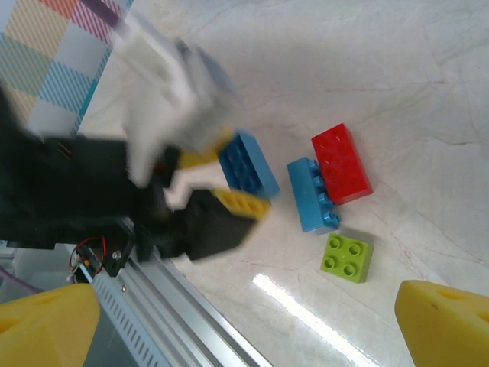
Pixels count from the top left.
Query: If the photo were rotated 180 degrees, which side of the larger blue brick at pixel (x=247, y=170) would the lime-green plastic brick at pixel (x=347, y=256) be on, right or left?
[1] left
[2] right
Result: 1
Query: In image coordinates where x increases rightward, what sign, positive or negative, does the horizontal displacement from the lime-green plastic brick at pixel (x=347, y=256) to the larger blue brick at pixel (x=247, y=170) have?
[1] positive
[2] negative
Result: 2
